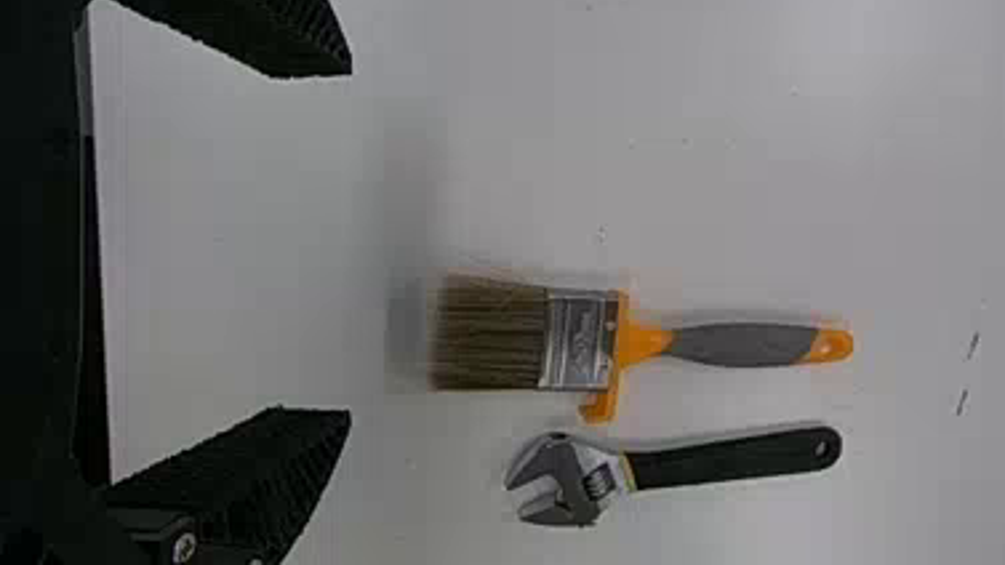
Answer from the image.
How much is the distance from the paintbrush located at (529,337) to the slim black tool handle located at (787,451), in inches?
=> My estimate is 6.5 inches.
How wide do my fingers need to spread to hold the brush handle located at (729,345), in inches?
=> About 0.9 inches, judging by the image.
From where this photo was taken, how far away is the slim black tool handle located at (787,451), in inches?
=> It's roughly 12.6 inches from the lens.
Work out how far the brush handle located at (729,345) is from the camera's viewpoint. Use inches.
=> I'd estimate 11.6 inches.
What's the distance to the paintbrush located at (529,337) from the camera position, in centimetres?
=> Roughly 26.6 centimetres from the viewpoint.
